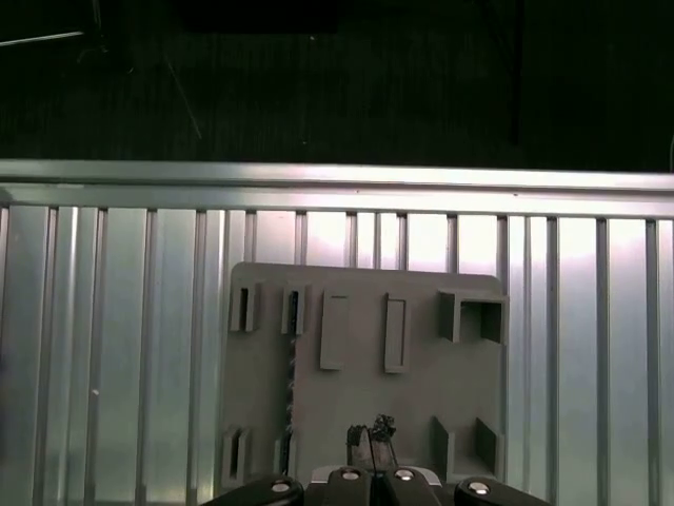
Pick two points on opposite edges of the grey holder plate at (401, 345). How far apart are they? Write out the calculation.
Actual size: about 21.3 cm
Edge pixels: (224, 375), (502, 384)
Size in pixels = sqrt((502 - 224)^2 + (384 - 375)^2) = 278 px
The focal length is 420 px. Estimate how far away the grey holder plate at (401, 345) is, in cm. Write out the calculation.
Distance = focal length * actual size / size in pixels = 420 * 21.3 / 278 = 32.2 cm
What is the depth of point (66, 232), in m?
0.33
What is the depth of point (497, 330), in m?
0.29
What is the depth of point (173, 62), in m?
1.14
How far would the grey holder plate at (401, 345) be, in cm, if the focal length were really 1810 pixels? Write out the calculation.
Distance = focal length * actual size / size in pixels = 1810 * 21.3 / 278 = 138.7 cm
